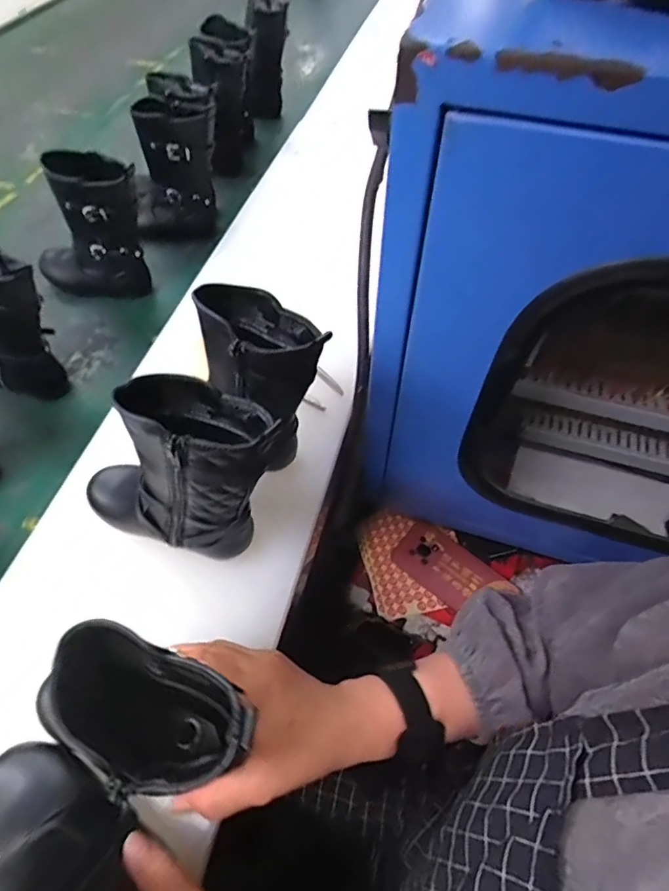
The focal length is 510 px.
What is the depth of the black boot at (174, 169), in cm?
73.1
